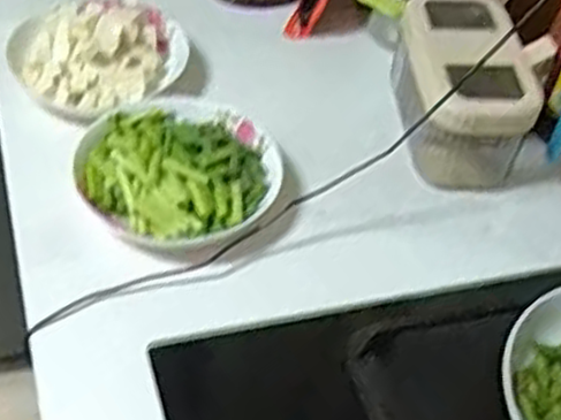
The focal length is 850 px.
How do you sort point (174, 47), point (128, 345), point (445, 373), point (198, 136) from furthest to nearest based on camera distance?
point (174, 47) > point (198, 136) > point (128, 345) > point (445, 373)

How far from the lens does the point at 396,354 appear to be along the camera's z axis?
602 millimetres

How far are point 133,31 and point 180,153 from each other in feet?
0.527

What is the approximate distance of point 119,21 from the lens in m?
0.812

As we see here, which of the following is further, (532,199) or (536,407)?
(532,199)

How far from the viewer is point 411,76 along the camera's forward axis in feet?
2.669

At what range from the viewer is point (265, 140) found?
29.85 inches

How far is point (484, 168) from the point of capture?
79.6 centimetres

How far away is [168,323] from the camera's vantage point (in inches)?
27.13

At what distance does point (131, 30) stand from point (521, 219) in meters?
0.402

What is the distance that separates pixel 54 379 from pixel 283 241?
0.734 feet

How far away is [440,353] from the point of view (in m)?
0.600

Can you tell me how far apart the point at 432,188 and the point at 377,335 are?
221 mm

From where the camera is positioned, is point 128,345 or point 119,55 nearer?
point 128,345

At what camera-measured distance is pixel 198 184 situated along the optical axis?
2.298 ft

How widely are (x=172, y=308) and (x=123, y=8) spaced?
0.335 metres

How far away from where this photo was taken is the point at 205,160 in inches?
28.20

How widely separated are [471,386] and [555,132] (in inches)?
10.91

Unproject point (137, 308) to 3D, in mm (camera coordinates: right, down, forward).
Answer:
(-116, 80, 676)

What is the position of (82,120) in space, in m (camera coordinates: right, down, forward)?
(-0.188, -0.085, 0.792)

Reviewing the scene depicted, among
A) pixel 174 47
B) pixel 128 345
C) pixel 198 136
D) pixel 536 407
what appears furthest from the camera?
pixel 174 47

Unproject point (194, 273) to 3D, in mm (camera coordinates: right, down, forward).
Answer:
(-71, 52, 693)

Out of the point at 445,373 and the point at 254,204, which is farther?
the point at 254,204
